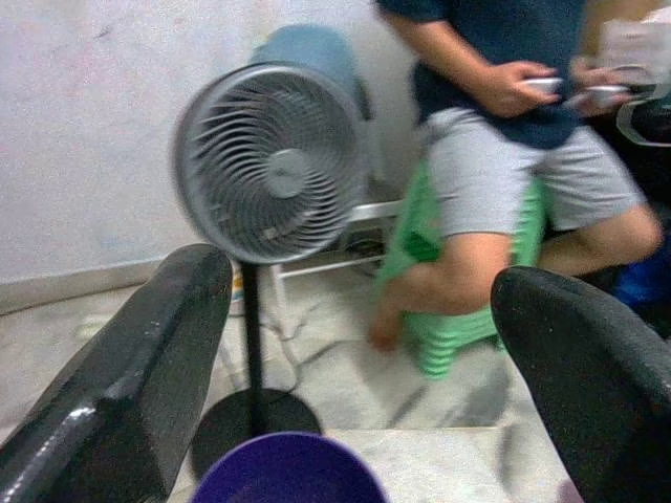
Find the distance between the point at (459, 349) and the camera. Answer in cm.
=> 121.3
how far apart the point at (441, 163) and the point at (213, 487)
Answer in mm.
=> 683
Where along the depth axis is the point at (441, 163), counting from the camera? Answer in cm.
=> 85.3
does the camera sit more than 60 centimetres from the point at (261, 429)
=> yes
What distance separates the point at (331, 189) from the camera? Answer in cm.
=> 57.4
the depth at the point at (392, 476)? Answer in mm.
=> 878
